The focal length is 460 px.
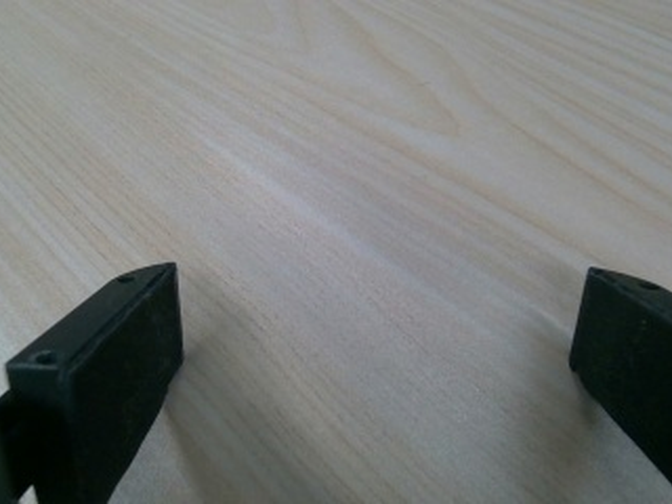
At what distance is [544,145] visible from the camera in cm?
12.8

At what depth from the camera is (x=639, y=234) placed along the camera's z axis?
11.5cm

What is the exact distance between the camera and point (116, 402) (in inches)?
2.53

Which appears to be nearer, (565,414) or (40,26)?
(565,414)

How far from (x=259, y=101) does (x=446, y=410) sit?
0.099 m

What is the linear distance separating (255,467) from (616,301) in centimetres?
7.2

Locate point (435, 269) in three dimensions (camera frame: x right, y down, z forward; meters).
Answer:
(0.024, 0.004, 0.110)

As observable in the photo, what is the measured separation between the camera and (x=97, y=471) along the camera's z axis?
0.196ft

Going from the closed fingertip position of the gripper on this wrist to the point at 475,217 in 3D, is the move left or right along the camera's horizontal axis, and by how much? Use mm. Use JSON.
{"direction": "right", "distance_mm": 28}

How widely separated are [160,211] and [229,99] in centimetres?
4.2

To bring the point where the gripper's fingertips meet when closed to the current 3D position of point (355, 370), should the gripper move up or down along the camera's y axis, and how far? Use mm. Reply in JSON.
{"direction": "down", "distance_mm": 19}

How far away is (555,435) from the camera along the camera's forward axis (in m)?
0.093

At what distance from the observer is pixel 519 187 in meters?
0.121

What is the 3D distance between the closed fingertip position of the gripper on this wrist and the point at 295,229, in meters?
0.022

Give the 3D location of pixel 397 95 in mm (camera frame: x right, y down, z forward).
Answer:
(19, -47, 137)

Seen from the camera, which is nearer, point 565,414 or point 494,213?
point 565,414

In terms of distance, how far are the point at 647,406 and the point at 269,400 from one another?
0.220ft

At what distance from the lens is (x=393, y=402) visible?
96 mm

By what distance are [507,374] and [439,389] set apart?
1.5 centimetres

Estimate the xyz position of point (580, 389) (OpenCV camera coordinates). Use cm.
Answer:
(5.2, 2.9, 9.7)

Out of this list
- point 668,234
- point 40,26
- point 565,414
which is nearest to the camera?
point 565,414

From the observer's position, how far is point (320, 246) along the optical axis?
113 mm

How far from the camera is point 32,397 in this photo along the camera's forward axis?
0.054m

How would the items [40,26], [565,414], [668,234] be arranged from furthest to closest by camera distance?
[40,26]
[668,234]
[565,414]

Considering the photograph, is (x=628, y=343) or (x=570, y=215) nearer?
(x=628, y=343)

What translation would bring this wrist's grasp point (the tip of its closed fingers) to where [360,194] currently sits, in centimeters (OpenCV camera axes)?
(-0.1, -2.2, 0.8)

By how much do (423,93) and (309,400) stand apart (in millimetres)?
95
